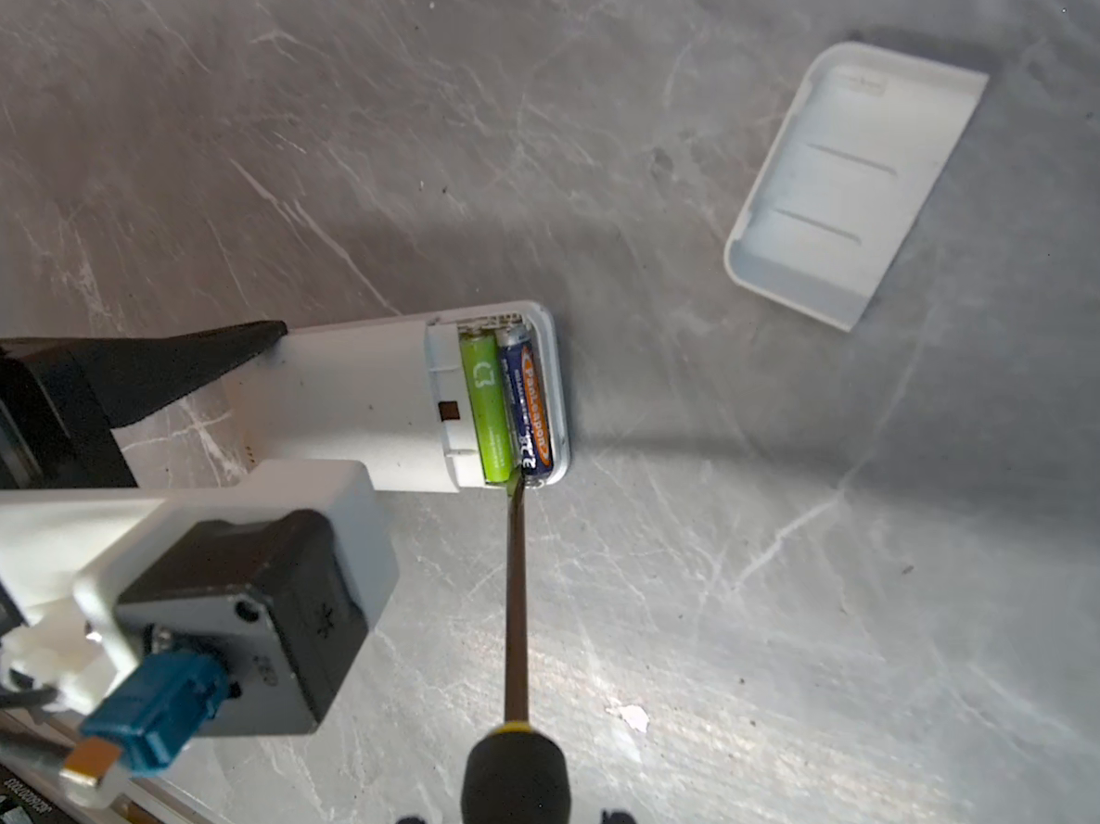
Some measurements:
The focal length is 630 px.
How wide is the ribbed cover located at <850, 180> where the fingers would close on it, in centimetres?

3.9 cm

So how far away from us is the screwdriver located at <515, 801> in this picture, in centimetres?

8.7 cm

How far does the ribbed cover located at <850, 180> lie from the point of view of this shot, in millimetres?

156 mm

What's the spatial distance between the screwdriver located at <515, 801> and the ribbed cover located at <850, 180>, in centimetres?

15.8 cm

